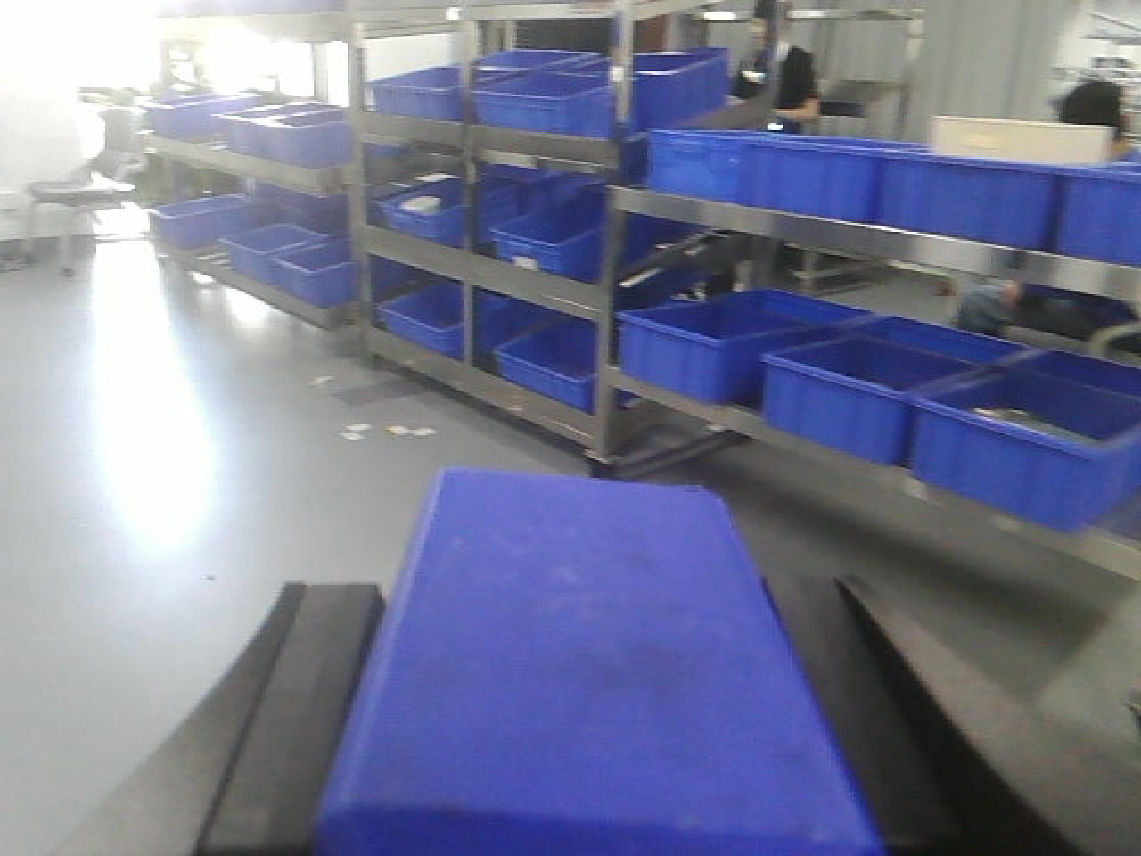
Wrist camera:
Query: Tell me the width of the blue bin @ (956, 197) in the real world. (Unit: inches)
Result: 5.7 in
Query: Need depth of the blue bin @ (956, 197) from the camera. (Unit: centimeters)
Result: 168.3 cm
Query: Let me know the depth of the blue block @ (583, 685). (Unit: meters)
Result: 0.085 m
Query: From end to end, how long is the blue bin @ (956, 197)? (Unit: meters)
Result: 0.323 m
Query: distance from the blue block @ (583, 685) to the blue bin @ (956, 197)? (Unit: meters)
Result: 1.808 m
